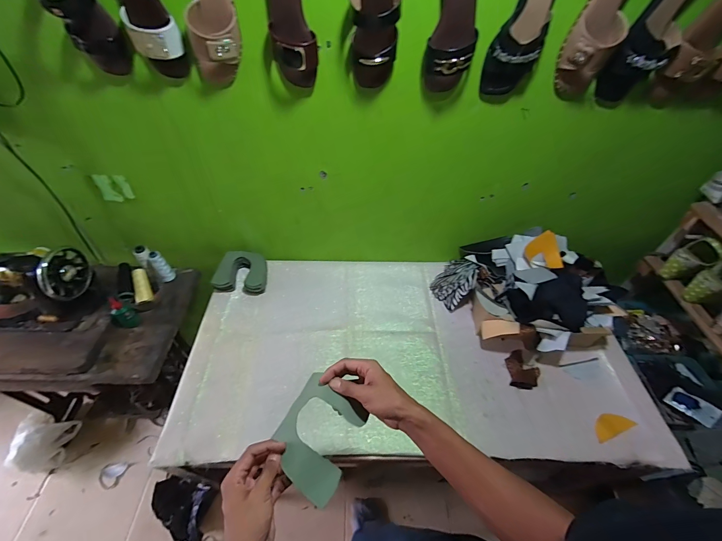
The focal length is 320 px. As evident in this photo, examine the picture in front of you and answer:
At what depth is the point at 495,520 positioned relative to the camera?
0.38 metres

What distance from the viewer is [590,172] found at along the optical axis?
3.148 ft

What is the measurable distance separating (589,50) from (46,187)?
1304 millimetres

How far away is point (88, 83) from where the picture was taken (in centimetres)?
68.3

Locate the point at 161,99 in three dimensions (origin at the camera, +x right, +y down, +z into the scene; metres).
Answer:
(-0.450, -0.386, 0.714)

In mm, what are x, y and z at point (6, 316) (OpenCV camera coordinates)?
(-1045, 137, 933)

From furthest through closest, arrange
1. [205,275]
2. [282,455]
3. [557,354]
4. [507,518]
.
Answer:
[205,275] > [557,354] > [282,455] > [507,518]

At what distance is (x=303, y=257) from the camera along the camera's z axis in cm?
109.9

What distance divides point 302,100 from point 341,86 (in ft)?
0.32

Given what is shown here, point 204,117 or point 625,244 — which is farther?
point 625,244

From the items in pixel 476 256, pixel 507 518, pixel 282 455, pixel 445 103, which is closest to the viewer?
pixel 507 518

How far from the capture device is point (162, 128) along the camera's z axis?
0.77m

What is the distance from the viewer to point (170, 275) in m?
1.02

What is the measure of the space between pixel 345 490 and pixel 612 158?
4.902 feet

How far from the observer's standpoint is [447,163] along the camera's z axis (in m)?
0.84

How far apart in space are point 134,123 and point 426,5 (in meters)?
0.70

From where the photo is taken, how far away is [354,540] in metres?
1.09

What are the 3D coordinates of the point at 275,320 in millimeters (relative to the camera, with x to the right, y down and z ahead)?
(-253, 148, 940)

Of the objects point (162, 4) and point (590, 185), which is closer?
point (162, 4)

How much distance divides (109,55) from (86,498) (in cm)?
158.6

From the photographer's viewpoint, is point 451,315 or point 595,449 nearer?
point 595,449

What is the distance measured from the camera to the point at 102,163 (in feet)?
2.77

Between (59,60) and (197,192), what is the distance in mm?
368
